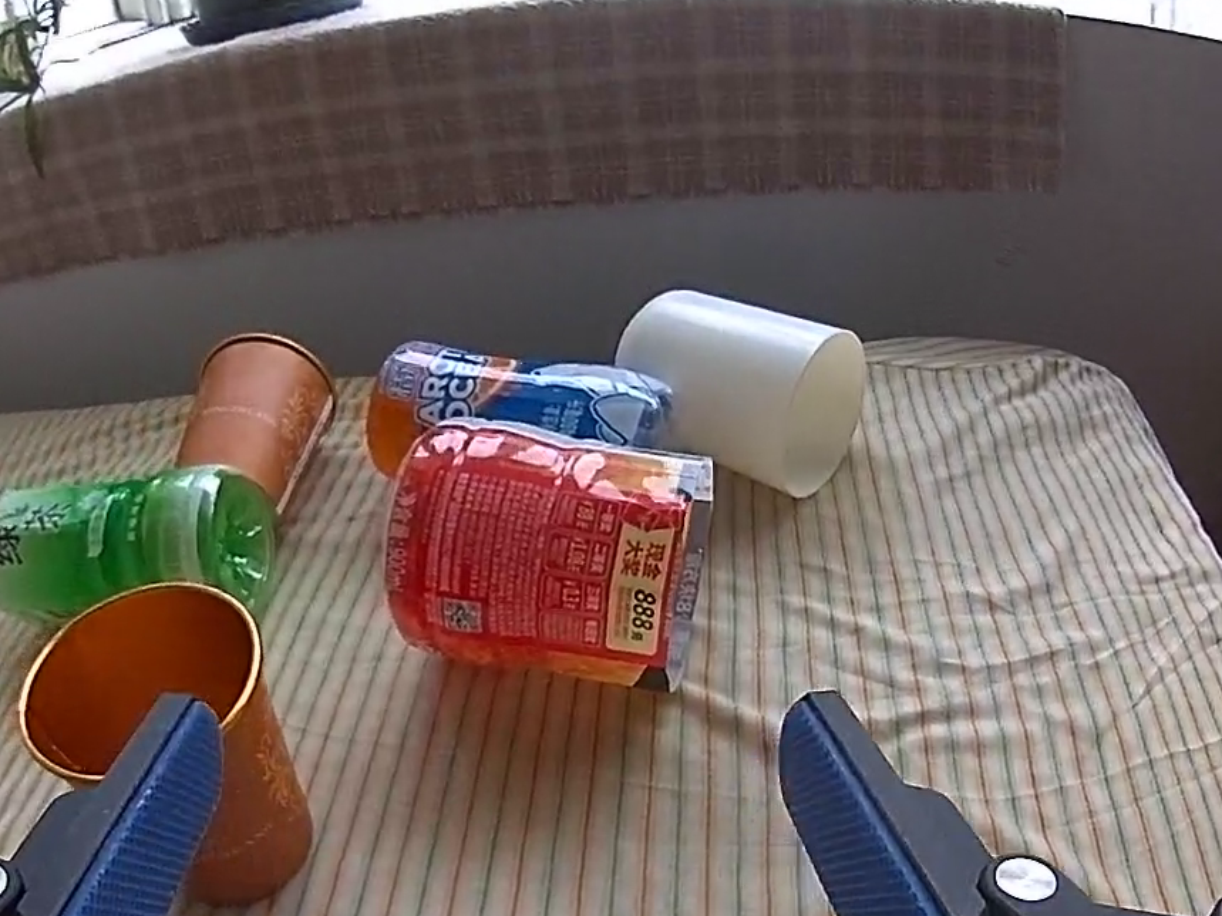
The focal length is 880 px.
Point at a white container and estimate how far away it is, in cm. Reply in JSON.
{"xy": [767, 387], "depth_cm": 33.0}
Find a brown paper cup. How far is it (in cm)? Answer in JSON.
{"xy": [261, 413], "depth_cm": 37.7}
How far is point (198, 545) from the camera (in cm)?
30.5
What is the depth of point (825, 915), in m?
0.215
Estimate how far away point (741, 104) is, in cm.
48.2
